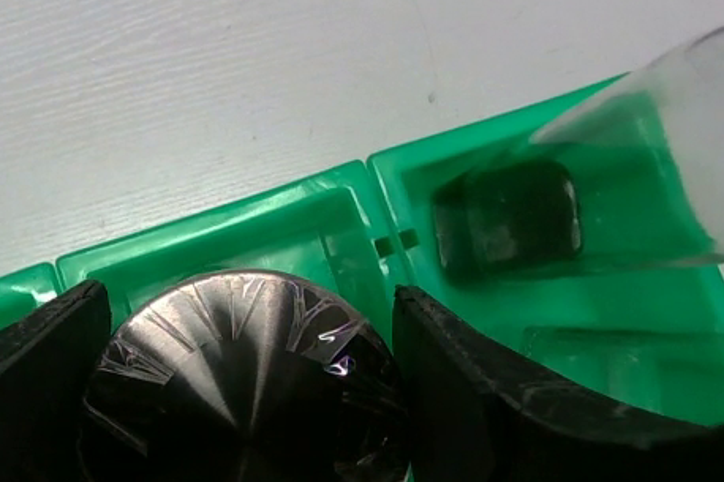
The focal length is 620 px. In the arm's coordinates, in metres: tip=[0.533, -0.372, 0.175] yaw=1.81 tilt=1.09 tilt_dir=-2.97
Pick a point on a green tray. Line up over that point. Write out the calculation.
Green tray: at (350, 229)
Where the gripper would land: (250, 298)
Offset right in the image ≈ 0.045 m
Offset up in the image ≈ 0.035 m
Image right, in the arm's axes = (cos(yaw), sin(yaw)) = (cos(1.81), sin(1.81)) = (-0.237, 0.972)
Image up, in the arm's axes = (-sin(yaw), cos(yaw)) = (-0.972, -0.237)
Move = offset right · image right + offset up · image up = 0.045 · (-0.237, 0.972) + 0.035 · (-0.972, -0.237) = (-0.045, 0.035) m
Target = tip + move = (0.533, -0.372) + (-0.045, 0.035) = (0.488, -0.337) m
Length of the move = √((-0.045)² + 0.035²) = 0.057 m
Lined up already (within 0.02 m)? 0.057 ≥ 0.02, so no
